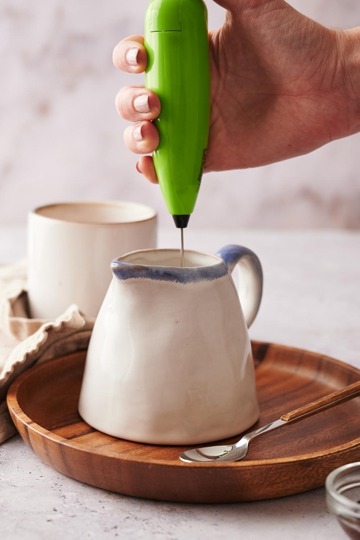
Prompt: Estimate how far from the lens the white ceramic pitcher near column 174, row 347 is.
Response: Estimated at 45.8 cm.

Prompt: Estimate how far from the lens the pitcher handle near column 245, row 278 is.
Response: Estimated at 53.2 cm.

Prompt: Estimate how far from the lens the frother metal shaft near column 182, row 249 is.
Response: Estimated at 49.8 cm.

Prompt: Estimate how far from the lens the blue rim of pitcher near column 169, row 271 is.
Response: Estimated at 45.8 cm.

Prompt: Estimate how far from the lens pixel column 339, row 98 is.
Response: Estimated at 60.4 cm.

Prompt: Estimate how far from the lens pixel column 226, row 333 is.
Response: Estimated at 47.1 cm.

